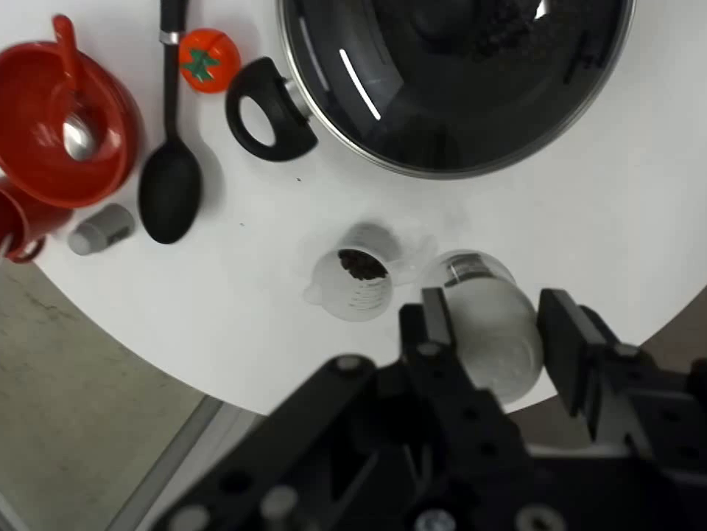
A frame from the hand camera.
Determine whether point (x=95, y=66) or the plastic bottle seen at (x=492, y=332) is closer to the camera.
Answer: plastic bottle seen at (x=492, y=332)
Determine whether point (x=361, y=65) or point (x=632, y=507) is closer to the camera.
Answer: point (x=632, y=507)
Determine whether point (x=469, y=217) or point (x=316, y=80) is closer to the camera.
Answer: point (x=316, y=80)
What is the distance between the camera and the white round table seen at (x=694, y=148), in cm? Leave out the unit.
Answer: 47.3
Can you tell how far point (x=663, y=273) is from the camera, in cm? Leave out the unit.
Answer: 52.5
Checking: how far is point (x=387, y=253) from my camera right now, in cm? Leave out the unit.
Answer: 56.2
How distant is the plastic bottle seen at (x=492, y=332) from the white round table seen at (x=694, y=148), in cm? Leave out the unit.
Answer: 44.1
